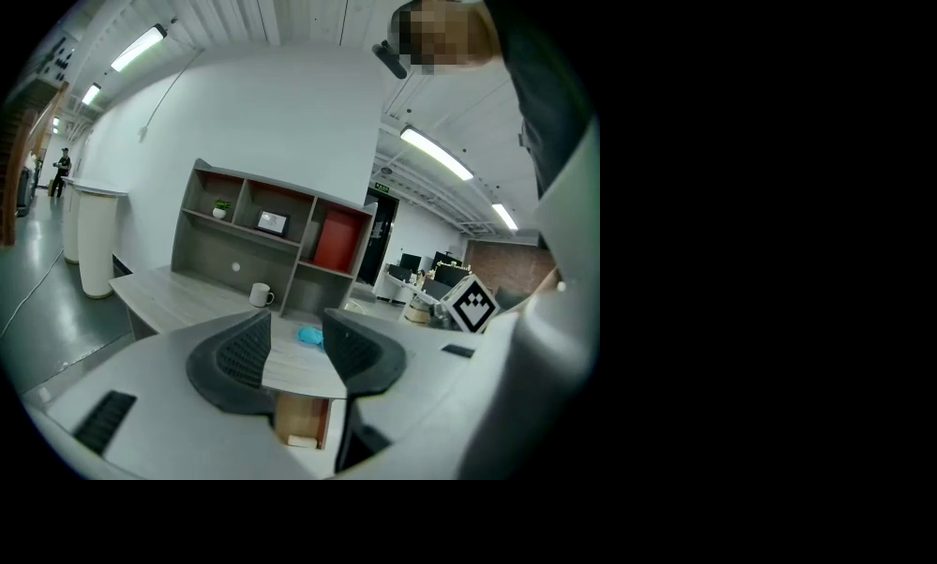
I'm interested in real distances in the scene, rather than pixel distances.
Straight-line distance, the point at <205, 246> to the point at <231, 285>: 10.5 in.
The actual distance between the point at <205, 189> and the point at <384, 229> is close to 156.5 in.
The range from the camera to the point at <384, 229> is 137.1 in.
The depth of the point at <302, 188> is 26.1 in.
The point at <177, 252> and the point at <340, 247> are 33.5 in apart.
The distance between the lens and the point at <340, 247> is 25.9 in.
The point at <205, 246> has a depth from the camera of 28.1 in.
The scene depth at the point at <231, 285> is 28.6 in.
